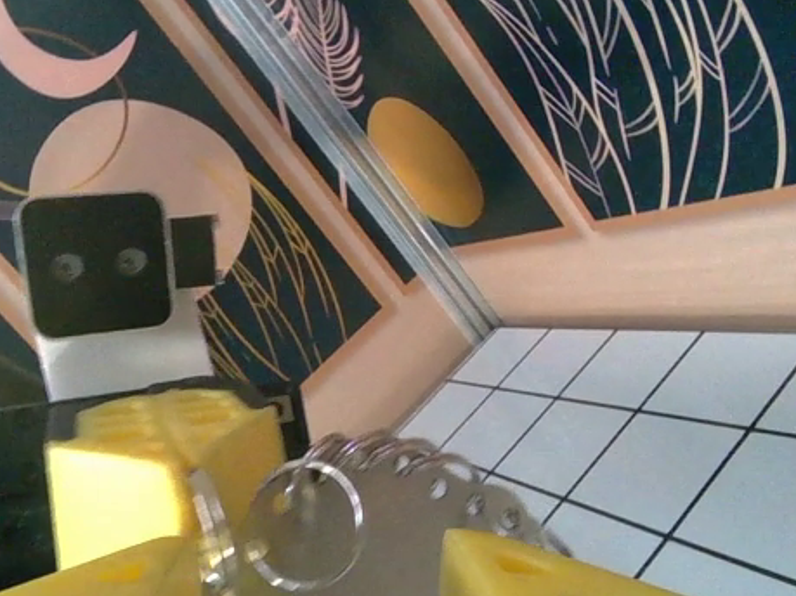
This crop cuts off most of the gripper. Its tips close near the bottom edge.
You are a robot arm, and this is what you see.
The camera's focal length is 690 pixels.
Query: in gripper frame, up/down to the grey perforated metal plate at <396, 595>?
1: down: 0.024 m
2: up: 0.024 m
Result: 1
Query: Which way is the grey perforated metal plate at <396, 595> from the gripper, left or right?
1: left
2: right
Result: 2
